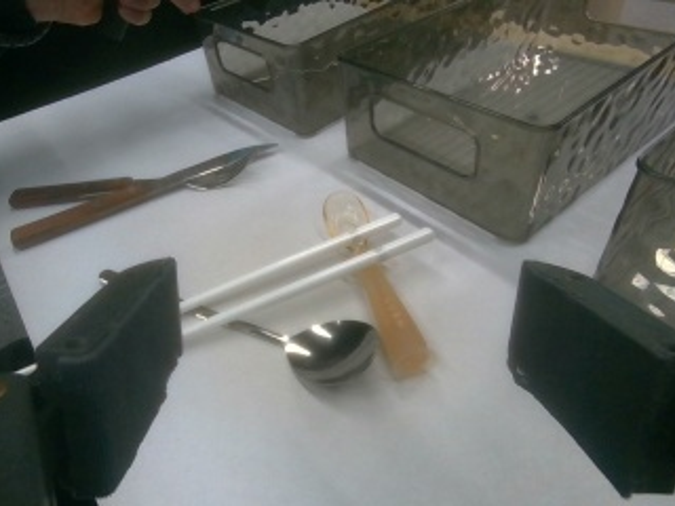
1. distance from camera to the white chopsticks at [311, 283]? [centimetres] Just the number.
24.4
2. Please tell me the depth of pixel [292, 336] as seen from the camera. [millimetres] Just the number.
226
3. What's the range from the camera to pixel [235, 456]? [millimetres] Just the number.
195
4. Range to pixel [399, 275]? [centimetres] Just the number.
26.4
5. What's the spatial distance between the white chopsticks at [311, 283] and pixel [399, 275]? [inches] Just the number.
2.1
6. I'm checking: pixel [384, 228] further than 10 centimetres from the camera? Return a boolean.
True
